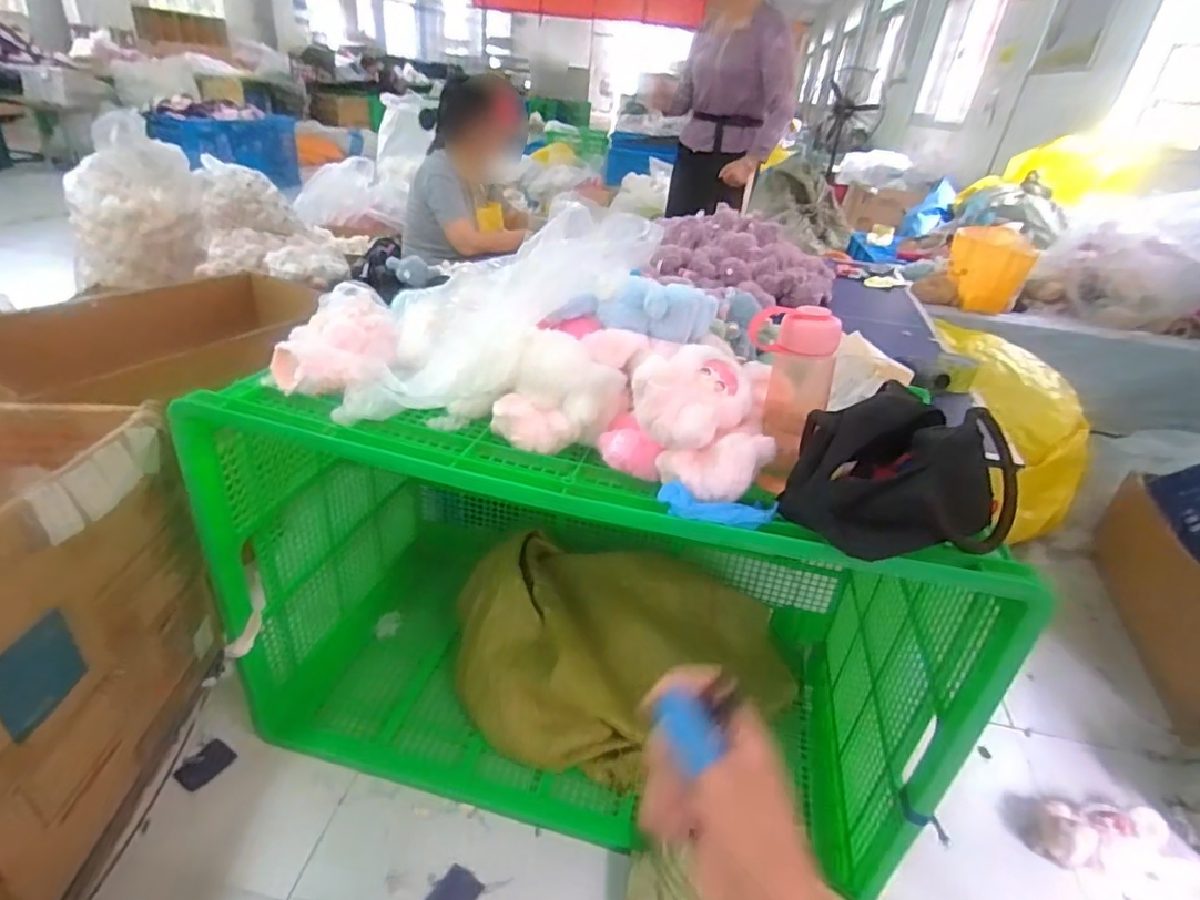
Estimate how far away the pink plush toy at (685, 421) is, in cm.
75.3
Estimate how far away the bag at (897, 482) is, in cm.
68.0
